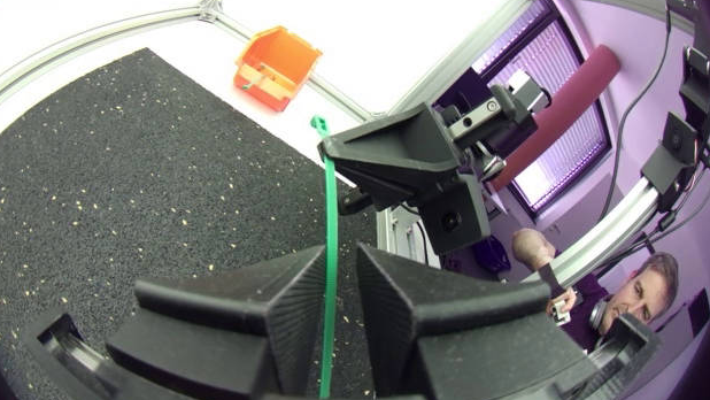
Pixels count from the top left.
What's the z-distance of pixel <207, 12> from the camera? Roughly is fine. Say it as you would aloud.
Five hundred thirty-four millimetres.
Find the difference in distance from the camera, pixel <232, 228> versus pixel <187, 266>. Roughly is fine. Say it as you would aloud.
Sixty-six millimetres.
Pixel <387, 189> and pixel <203, 162>: which is further from the camera?
Pixel <203, 162>.
distance camera pixel <457, 13>
Roughly is fine. Say it as you would aloud.
Five hundred eighty-five millimetres.
Can you tell how far pixel <230, 70> is from the camera? Roughly is fine. Say it as you would aloud.
Four hundred ninety-six millimetres.
